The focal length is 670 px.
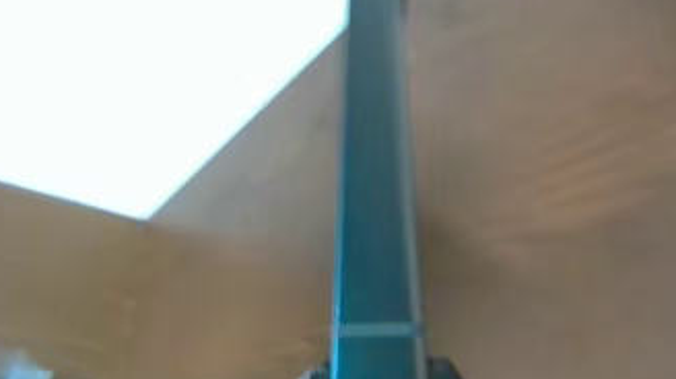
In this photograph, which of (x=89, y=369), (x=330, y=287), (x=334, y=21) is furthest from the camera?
(x=89, y=369)

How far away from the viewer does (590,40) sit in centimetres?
43.1

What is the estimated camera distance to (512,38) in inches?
19.27

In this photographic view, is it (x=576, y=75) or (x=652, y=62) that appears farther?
(x=576, y=75)

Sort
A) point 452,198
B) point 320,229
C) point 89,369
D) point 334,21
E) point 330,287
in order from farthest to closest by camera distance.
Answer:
point 89,369 → point 334,21 → point 320,229 → point 330,287 → point 452,198

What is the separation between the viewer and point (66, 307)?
0.97 metres

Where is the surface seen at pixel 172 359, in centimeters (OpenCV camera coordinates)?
(-19.0, 19.5, 77.9)

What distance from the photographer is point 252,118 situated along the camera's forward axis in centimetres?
80.3

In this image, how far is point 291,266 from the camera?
63.7 centimetres

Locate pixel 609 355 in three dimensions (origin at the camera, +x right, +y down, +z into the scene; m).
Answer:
(0.148, 0.090, 0.359)

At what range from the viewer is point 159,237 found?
0.92 meters

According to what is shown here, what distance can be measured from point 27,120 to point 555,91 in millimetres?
725

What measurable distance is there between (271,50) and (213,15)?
0.08 m

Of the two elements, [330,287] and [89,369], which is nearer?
[330,287]

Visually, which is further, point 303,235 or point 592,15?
point 303,235

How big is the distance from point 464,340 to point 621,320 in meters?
0.11

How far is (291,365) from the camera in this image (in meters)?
0.59

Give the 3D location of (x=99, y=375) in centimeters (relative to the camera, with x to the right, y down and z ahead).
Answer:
(-33.0, 26.0, 94.5)

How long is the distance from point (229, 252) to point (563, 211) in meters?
0.43

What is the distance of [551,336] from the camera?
0.39 meters

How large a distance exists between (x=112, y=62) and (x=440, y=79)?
44.4cm

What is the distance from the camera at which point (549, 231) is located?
0.41 m

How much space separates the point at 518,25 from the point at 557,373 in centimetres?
25.1
